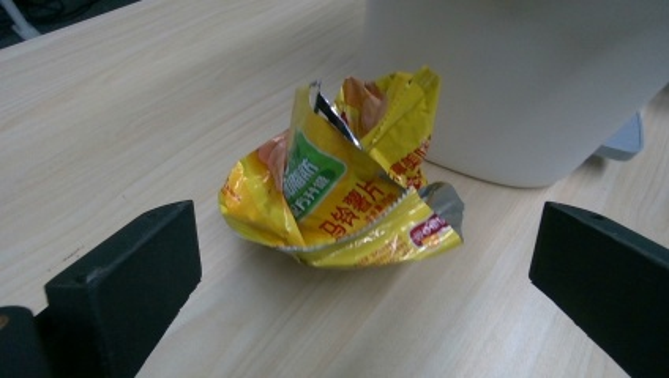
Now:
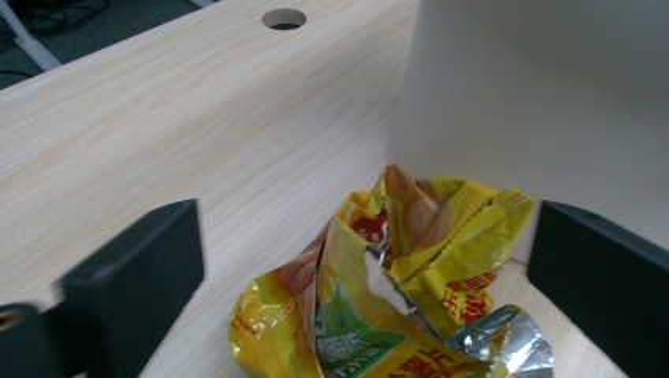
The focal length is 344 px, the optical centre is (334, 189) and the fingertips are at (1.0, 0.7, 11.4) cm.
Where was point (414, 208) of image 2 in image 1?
[364, 107]
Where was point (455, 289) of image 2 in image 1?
[397, 171]
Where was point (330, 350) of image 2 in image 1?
[292, 183]
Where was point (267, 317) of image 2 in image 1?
[248, 184]
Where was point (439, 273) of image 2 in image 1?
[382, 154]
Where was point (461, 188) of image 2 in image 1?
[393, 79]
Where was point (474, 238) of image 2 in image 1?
[403, 116]
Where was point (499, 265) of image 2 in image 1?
[425, 140]
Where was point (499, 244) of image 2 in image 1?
[422, 120]
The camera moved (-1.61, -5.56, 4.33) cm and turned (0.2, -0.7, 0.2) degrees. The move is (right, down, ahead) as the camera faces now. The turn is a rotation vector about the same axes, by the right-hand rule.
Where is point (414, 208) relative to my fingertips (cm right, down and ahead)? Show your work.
In image 1: (364, 107)
Lens distortion: small
Without the rotation = (364, 107) rotated by (-0.2, 0.7, -0.2) degrees = (368, 108)
Parallax in y = 108 − 208 = -100 px
Pixels from centre = 108 − 189 = -81 px
Depth = (focal length × move down − pixels from centre × move ahead) / parallax = (344 × (-5.56) − (-81) × 4.33) / (-100) = (-1912.64 − (-350.73)) / (-100) = -1561.91 / (-100) = 15.6 cm
Right of the camera = (x − centre x) × depth / focal length = (414 − 334) × 15.6 / 344 = 3.6 cm
Down from the camera = (y − centre y) × depth / focal length = (208 − 189) × 15.6 / 344 = 0.9 cm
From the fingertips = (right, down, depth) − fingertips = (3.6, 0.9, 15.6) − (1.0, 0.7, 11.4) = (2.6, 0.2, 4.2) cm
Between the fingers? no
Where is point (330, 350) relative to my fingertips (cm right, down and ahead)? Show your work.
In image 1: (292, 183)
Lens distortion: small
Without the rotation = (292, 183) rotated by (-0.2, 0.7, -0.2) degrees = (296, 184)
Parallax in y = 184 − 350 = -166 px
Pixels from centre = 184 − 189 = -5 px
Depth = (focal length × move down − pixels from centre × move ahead) / parallax = (344 × (-5.56) − (-5) × 4.33) / (-166) = (-1912.64 − (-21.65)) / (-166) = -1890.99 / (-166) = 11.4 cm
Right of the camera = (x − centre x) × depth / focal length = (330 − 334) × 11.4 / 344 = -0.1 cm
Down from the camera = (y − centre y) × depth / focal length = (350 − 189) × 11.4 / 344 = 5.3 cm
From the fingertips = (right, down, depth) − fingertips = (-0.1, 5.3, 11.4) − (1.0, 0.7, 11.4) = (-1.1, 4.6, 0.0) cm
Between the fingers? no
